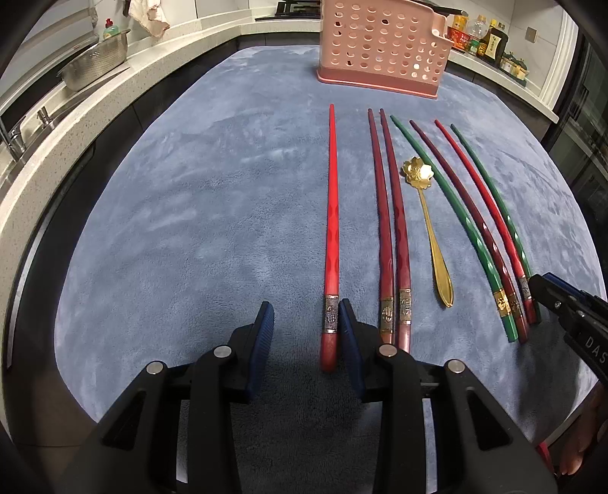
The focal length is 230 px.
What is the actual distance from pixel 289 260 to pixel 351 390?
0.260 ft

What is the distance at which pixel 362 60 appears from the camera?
0.738 ft

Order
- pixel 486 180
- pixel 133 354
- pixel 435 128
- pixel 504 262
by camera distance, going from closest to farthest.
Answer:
1. pixel 133 354
2. pixel 504 262
3. pixel 486 180
4. pixel 435 128

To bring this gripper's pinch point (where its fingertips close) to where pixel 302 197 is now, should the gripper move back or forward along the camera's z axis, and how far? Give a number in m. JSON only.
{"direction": "forward", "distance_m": 0.026}

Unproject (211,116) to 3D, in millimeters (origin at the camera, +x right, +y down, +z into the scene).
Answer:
(-103, -145, 217)

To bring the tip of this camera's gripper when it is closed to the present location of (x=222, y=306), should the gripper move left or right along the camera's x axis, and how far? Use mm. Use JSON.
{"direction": "left", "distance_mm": 45}

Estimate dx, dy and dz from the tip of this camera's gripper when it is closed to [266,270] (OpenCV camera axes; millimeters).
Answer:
(-21, -21, 0)

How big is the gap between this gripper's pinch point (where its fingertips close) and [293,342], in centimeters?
2.4

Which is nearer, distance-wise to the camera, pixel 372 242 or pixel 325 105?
pixel 372 242

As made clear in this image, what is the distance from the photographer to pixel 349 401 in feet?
0.318

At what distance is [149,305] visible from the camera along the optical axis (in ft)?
0.389

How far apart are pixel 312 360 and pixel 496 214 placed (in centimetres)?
19.1

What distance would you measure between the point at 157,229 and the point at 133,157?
4.92 inches

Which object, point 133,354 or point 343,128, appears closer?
point 133,354

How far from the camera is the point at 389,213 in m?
0.151

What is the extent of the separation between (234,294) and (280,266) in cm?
3.0

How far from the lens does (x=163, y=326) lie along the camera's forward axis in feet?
0.371

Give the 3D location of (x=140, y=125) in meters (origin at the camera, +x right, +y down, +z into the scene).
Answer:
(-0.268, -0.198, 0.274)

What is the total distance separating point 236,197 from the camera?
0.156 metres

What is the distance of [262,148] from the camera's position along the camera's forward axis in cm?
18.3

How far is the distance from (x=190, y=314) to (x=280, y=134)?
16.3 centimetres

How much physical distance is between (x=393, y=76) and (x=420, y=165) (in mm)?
185

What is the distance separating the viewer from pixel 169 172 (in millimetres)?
172

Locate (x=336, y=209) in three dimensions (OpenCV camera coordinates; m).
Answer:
(0.021, -0.024, 0.150)

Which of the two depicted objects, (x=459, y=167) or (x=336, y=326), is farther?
(x=459, y=167)

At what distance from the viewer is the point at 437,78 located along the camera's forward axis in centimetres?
23.5

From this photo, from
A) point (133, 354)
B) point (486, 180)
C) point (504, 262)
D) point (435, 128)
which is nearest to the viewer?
point (133, 354)
